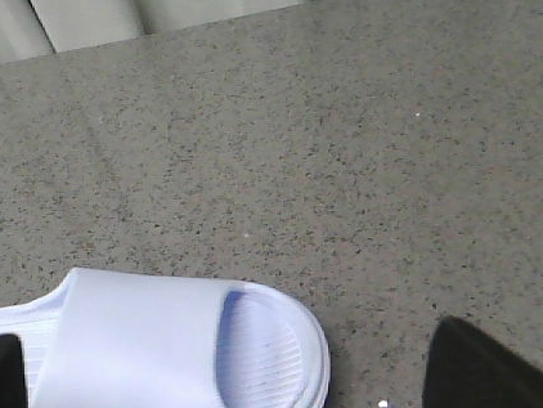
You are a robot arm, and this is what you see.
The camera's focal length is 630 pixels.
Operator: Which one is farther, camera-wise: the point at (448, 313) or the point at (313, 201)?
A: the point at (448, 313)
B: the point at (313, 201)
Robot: B
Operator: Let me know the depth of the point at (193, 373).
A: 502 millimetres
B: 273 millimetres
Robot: B
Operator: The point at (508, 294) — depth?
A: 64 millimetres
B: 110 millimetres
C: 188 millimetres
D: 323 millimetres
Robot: D
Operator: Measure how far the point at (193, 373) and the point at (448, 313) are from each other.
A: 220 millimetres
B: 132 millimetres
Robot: B
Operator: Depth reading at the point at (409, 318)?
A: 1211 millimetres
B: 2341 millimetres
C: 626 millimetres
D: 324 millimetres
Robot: D
